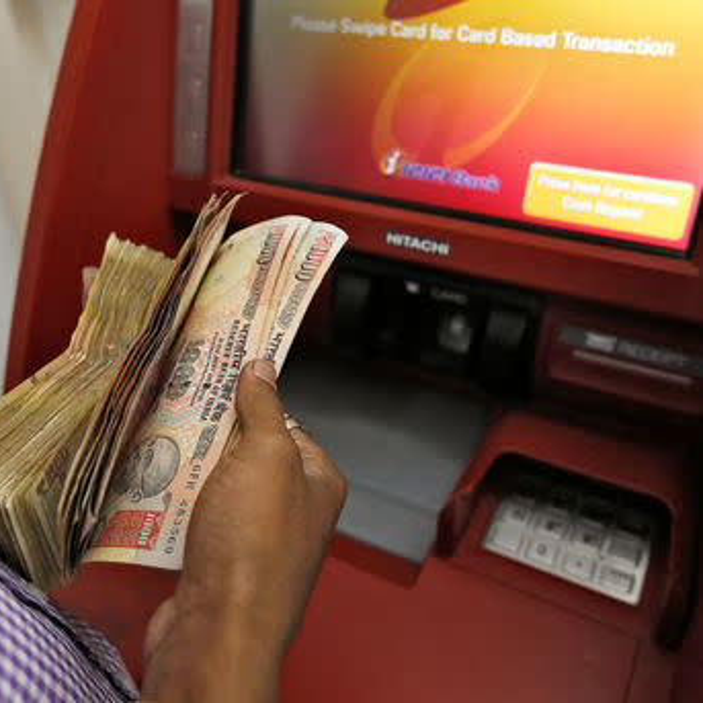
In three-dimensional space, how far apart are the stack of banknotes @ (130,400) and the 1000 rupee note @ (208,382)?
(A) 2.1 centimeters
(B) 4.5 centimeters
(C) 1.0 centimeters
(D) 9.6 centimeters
B
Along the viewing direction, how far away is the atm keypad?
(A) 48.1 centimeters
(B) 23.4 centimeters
A
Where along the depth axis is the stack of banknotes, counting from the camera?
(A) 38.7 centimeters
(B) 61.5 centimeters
A
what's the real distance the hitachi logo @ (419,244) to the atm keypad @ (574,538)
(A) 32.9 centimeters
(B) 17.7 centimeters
B
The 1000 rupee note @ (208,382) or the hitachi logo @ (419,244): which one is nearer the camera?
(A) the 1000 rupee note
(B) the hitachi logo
A
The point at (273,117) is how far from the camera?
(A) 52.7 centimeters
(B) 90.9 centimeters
A
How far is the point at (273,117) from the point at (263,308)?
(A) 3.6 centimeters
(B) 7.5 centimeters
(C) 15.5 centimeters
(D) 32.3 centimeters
C
